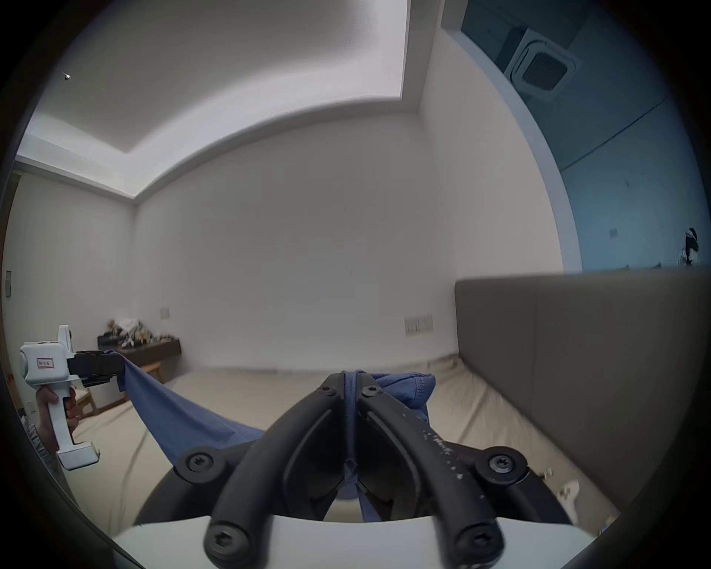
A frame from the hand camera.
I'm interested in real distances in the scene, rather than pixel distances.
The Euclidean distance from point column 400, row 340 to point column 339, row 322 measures 0.40 meters.
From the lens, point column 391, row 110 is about 1.26 meters away.
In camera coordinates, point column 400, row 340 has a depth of 1.27 meters.
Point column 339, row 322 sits 1.30 meters from the camera.
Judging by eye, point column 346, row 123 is 1.32 meters from the camera.
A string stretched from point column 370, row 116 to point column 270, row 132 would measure 0.82 meters.
